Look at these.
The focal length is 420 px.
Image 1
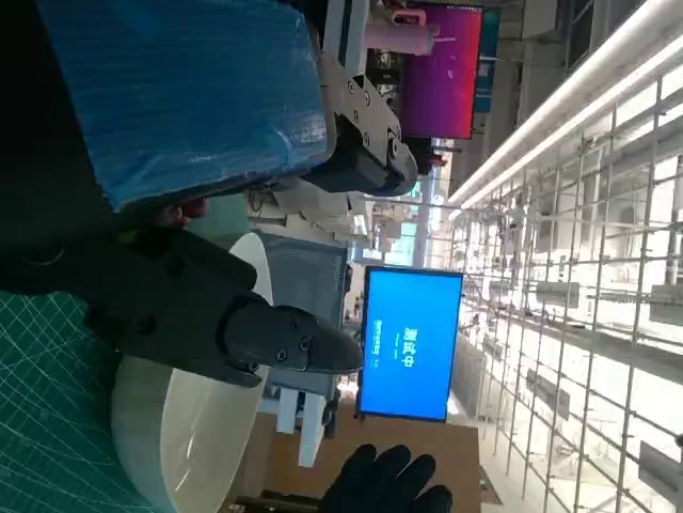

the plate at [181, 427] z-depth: 0.40 meters
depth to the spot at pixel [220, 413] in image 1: 0.44 meters
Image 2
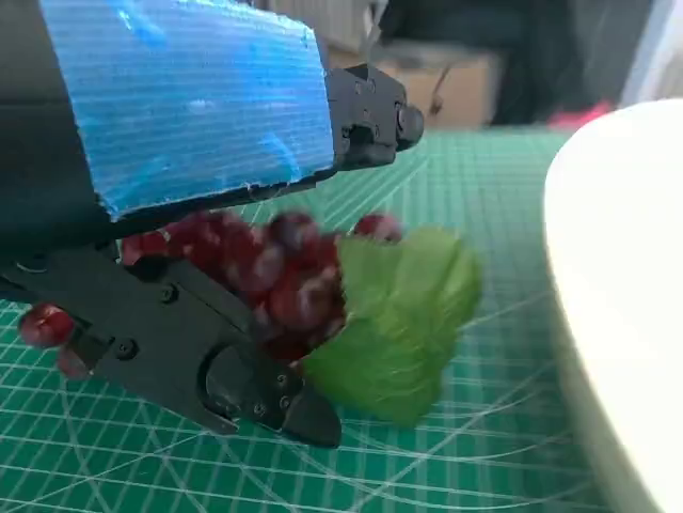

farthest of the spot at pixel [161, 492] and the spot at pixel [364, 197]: the spot at pixel [364, 197]
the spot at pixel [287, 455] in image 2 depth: 0.15 meters
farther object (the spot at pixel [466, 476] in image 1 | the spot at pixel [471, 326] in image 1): the spot at pixel [471, 326] in image 1
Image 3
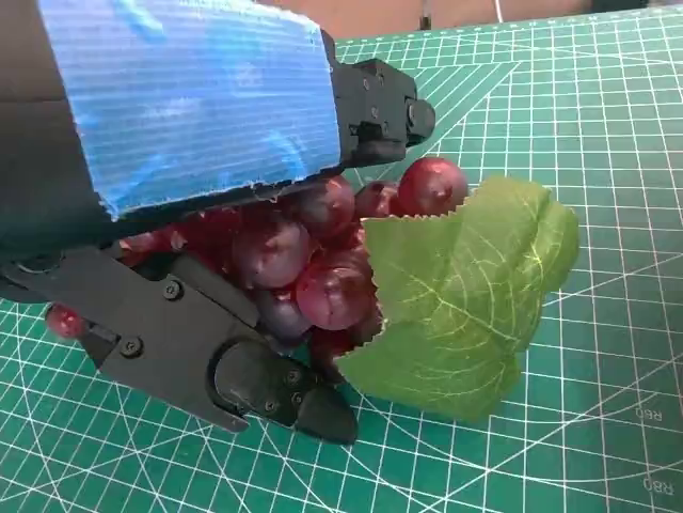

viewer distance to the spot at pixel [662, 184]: 0.16 meters
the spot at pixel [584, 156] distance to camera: 0.18 meters
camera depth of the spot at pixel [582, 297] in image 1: 3.96 meters
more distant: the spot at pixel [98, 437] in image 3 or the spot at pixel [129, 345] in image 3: the spot at pixel [98, 437] in image 3
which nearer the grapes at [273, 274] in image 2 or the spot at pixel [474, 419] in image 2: the grapes at [273, 274] in image 2
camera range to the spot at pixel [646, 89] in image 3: 0.20 meters
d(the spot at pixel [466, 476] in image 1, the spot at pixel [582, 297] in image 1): 2.21 meters
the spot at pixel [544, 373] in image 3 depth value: 0.13 meters
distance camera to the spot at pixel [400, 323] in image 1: 1.44 meters
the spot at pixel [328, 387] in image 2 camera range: 0.14 meters
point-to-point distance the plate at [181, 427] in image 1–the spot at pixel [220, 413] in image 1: 0.05 meters
